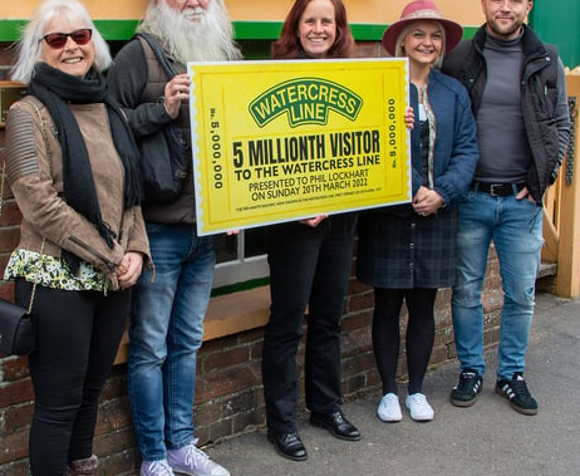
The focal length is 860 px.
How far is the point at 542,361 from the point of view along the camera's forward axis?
17.9ft

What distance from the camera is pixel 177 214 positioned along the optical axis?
3.47 metres

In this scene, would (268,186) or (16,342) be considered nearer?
(16,342)

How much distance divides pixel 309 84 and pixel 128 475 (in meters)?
1.91

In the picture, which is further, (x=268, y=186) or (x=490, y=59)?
(x=490, y=59)

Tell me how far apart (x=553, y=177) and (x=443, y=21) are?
0.98 metres

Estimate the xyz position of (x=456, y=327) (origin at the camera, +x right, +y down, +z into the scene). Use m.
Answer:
(0.91, 0.49, 4.74)

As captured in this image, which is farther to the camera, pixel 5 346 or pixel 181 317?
pixel 181 317

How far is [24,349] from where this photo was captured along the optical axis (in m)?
2.92

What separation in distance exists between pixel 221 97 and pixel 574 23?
9303 millimetres

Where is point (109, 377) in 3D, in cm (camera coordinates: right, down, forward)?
(-79, 61, 378)

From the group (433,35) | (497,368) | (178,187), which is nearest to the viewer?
(178,187)

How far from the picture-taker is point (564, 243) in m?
6.84

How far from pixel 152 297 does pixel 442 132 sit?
5.46ft

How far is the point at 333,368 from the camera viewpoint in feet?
13.9

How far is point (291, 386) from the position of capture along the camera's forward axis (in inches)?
160

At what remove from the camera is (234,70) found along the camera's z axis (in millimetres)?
3455

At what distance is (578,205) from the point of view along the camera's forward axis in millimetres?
6836

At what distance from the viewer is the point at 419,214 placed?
4.24 m

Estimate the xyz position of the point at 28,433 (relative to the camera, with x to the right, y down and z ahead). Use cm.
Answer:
(-108, 81, 355)

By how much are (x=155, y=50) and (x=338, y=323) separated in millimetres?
1613

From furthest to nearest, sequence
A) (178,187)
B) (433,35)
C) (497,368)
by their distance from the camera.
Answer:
1. (497,368)
2. (433,35)
3. (178,187)

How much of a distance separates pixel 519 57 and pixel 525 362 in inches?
80.1
